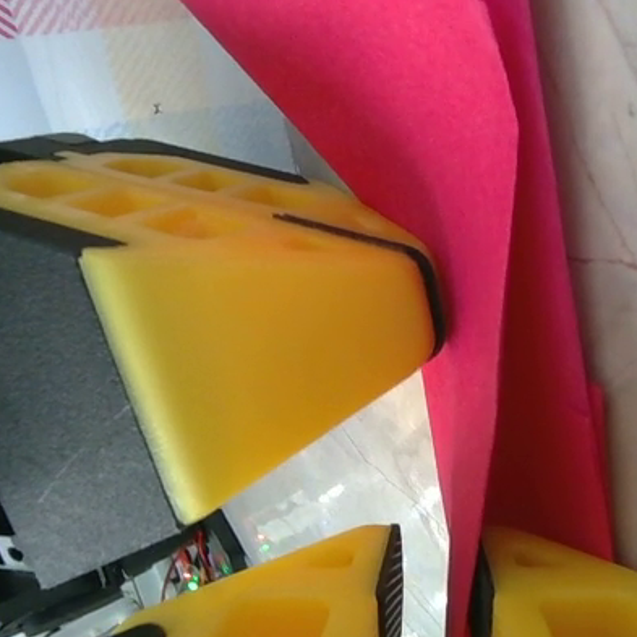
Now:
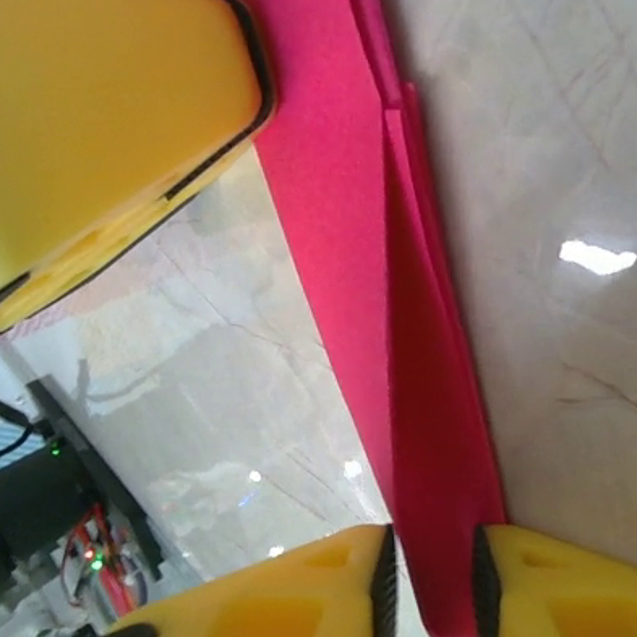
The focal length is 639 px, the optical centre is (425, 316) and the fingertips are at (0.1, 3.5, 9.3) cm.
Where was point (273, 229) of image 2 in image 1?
[422, 415]
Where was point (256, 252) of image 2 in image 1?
[406, 424]
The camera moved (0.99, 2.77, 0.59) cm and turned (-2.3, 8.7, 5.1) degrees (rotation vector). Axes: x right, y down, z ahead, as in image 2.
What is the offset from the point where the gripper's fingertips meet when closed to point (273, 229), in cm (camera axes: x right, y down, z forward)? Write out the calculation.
In image 1: (422, 415)
Lens distortion: small
With the camera's turn undone = (422, 415) rotated by (2.3, -8.7, -5.1) degrees = (332, 394)
Disparity in y = 394 - 229 = 165 px
Pixels from centre = 394 - 316 = 78 px
Depth = (focal length × move down - pixels from centre × move ahead) / disparity = (639 × 2.77 - 78 × 0.59) / 165 = (1770.03 - 46.02) / 165 = 1724.01 / 165 = 10.4 cm
Right of the camera = (x - centre x) × depth / focal length = (273 - 425) × 10.4 / 639 = -2.5 cm
Down from the camera = (y - centre y) × depth / focal length = (229 - 316) × 10.4 / 639 = -1.4 cm
From the fingertips = (right, down, depth) - fingertips = (-2.5, -1.4, 10.4) - (0.1, 3.5, 9.3) = (-2.6, -4.9, 1.1) cm
Between the fingers? no
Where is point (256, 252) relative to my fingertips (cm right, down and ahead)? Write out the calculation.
In image 1: (406, 424)
Lens distortion: small
With the camera's turn undone = (406, 424) rotated by (2.3, -8.7, -5.1) degrees = (317, 405)
Disparity in y = 405 - 252 = 153 px
Pixels from centre = 405 - 316 = 89 px
Depth = (focal length × move down - pixels from centre × move ahead) / disparity = (639 × 2.77 - 89 × 0.59) / 153 = (1770.03 - 52.51) / 153 = 1717.52 / 153 = 11.2 cm
Right of the camera = (x - centre x) × depth / focal length = (256 - 425) × 11.2 / 639 = -3.0 cm
Down from the camera = (y - centre y) × depth / focal length = (252 - 316) × 11.2 / 639 = -1.1 cm
From the fingertips = (right, down, depth) - fingertips = (-3.0, -1.1, 11.2) - (0.1, 3.5, 9.3) = (-3.1, -4.6, 1.9) cm
Between the fingers? no
